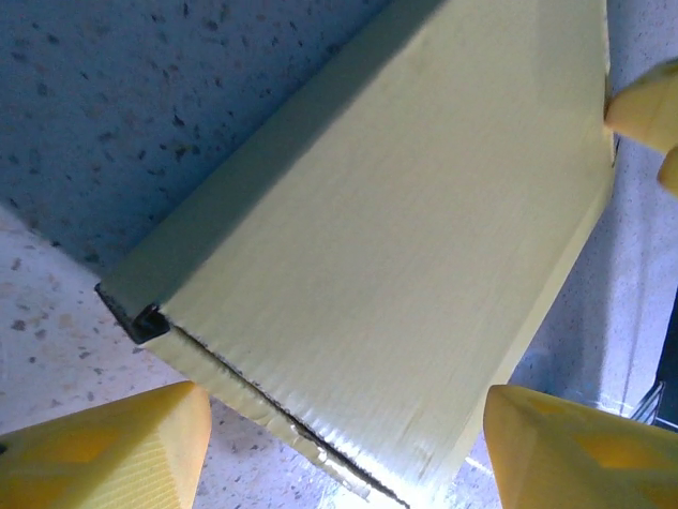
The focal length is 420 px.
Which one is deeper in the image, the surface at (645, 269) or the surface at (225, 203)?
Answer: The surface at (645, 269)
I'd like the distance from the camera to the surface at (244, 296).
Answer: 8.4 cm
The surface at (344, 407) and the surface at (251, 480): which is further from the camera?
Answer: The surface at (251, 480)
From the camera, how far is the surface at (241, 196)?
Answer: 8.8 cm
depth of the surface at (446, 301)
Answer: 13.1 cm
